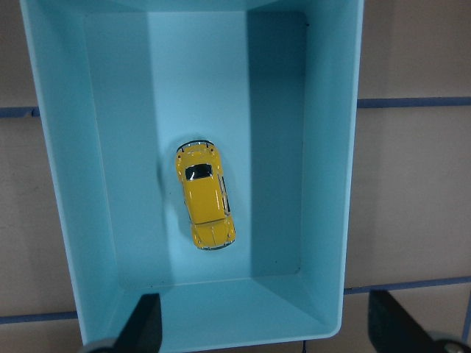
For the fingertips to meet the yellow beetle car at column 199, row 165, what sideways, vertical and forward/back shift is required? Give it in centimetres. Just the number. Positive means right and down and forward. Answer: (-5.0, -4.8, 18.7)
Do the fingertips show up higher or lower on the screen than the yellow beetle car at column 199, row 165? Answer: lower
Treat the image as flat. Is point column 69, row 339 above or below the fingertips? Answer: below
